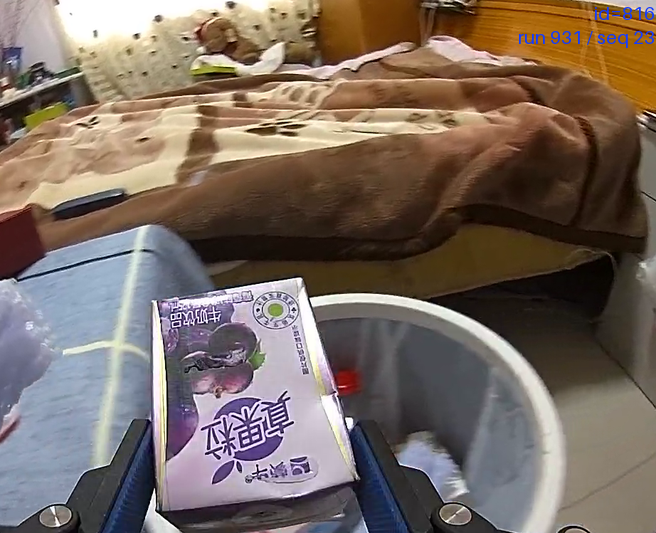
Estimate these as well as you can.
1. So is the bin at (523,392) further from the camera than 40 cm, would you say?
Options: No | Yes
No
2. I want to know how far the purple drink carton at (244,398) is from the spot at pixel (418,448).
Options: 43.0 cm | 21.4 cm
21.4 cm
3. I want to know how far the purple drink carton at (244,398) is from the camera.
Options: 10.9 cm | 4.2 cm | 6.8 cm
10.9 cm
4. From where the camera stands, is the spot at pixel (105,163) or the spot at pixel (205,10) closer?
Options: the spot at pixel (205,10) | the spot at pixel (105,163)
the spot at pixel (105,163)
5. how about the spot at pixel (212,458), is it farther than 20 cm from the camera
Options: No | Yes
No
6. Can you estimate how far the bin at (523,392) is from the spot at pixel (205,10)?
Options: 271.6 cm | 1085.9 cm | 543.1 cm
271.6 cm
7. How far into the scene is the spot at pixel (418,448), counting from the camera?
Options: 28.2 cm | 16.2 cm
28.2 cm
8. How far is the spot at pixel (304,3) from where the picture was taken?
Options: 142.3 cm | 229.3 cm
229.3 cm
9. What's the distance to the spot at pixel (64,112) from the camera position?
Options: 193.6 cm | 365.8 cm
193.6 cm
